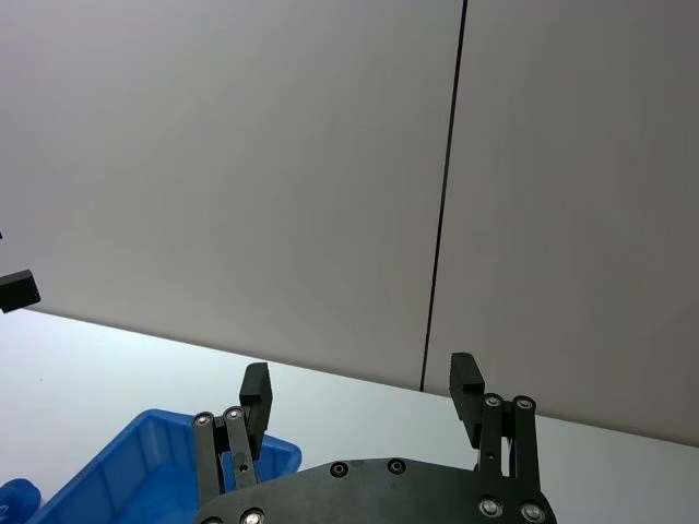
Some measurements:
Operator: Measured from the camera, is the spot at pixel <626, 323> farther than the spot at pixel <363, 405>?
Robot: No.
Operator: Measured from the camera, is the spot at pixel <363, 260> farther than the spot at pixel <104, 210>?
Robot: No.
Operator: Measured from the camera, is the spot at pixel <113, 82> farther than the spot at pixel <149, 301>?
Robot: No.
Operator: Work out how far the spot at pixel <172, 247> is from the camera's viewpoint. (Unit: mm)
Robot: 606 mm.
